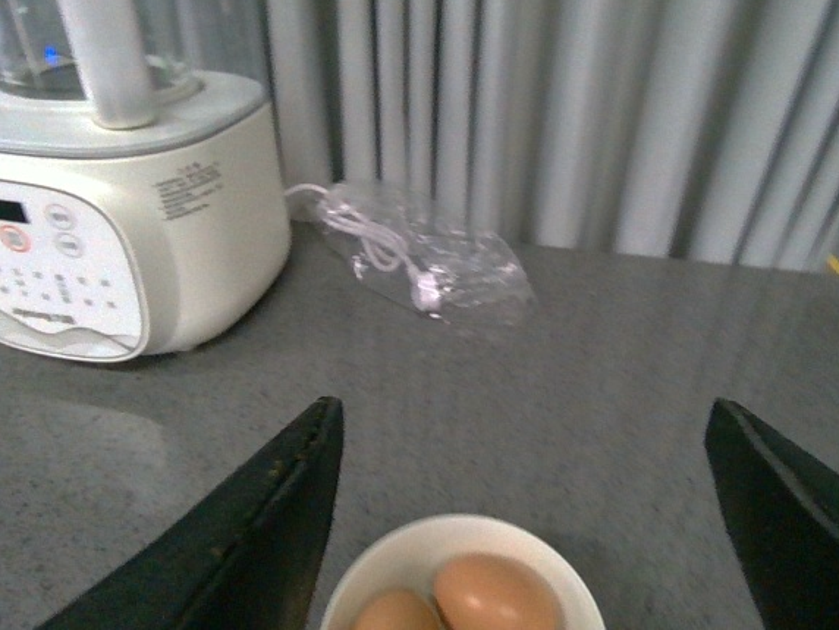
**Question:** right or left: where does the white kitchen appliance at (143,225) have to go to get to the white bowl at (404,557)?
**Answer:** right

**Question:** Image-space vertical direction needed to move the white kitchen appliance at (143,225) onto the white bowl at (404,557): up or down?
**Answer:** down

